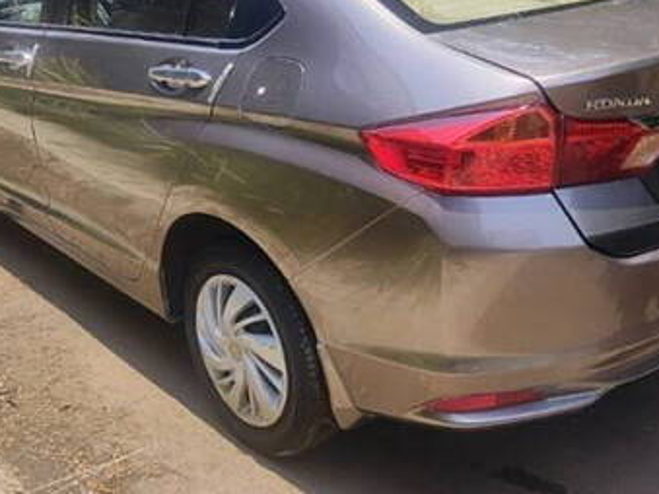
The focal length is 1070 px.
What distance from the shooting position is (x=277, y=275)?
2943mm

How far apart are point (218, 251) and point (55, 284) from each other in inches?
68.1

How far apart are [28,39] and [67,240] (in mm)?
755

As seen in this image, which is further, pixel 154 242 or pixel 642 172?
pixel 154 242

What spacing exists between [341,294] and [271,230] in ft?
0.94

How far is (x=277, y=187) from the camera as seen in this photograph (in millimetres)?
2798

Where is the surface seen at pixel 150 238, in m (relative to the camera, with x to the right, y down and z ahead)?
(-0.57, -0.03, 3.41)

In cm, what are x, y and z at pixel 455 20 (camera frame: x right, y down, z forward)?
(33, -59, 275)

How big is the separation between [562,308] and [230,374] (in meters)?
1.17

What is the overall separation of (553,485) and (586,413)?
1.37 feet

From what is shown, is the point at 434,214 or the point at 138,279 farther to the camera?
the point at 138,279

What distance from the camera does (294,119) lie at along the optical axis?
2.75 m

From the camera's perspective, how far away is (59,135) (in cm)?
380

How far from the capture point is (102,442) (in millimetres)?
3435

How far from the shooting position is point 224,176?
2976 millimetres

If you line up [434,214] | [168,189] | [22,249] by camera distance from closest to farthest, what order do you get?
[434,214] < [168,189] < [22,249]

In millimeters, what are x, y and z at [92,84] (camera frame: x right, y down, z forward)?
(-785, -539, 3540)

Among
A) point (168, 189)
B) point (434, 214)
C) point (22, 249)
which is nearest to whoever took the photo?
point (434, 214)

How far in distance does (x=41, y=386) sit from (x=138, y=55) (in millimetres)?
1250

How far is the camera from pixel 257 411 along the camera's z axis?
320 cm

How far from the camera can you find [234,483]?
3.16m

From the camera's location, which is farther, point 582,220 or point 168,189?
point 168,189

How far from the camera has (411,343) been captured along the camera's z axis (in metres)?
2.59
